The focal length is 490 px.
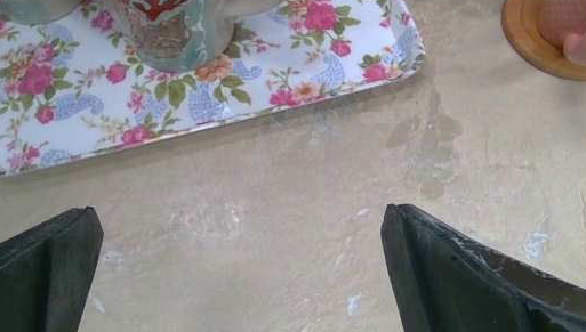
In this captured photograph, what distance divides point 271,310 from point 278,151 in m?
0.095

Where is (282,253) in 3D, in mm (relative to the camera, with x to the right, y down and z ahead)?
(-6, 49, 282)

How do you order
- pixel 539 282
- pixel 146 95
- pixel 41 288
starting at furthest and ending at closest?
pixel 146 95, pixel 41 288, pixel 539 282

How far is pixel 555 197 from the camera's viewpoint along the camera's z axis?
0.960 ft

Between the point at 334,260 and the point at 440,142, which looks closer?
the point at 334,260

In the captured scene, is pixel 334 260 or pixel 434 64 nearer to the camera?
pixel 334 260

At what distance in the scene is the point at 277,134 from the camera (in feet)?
1.022

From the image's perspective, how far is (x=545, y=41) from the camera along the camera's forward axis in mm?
327

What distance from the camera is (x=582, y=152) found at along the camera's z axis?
30.4cm

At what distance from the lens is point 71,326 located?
0.129 metres

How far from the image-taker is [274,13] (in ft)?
1.132

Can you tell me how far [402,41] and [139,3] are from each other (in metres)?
0.172

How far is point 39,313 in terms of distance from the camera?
0.361ft

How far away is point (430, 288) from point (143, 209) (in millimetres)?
215

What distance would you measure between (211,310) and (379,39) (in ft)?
0.675

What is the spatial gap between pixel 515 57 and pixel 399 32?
0.260 ft

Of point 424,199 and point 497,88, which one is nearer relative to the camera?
point 424,199

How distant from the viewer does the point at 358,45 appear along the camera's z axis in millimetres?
333

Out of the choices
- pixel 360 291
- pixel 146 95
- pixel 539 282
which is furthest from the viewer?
pixel 146 95

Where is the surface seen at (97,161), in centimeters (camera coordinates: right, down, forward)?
(-12.4, -0.3, 30.6)

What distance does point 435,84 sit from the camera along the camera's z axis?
0.323 metres

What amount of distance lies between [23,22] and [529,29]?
0.357 m

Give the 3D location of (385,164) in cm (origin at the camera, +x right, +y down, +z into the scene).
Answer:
(5.6, -0.1, 30.2)
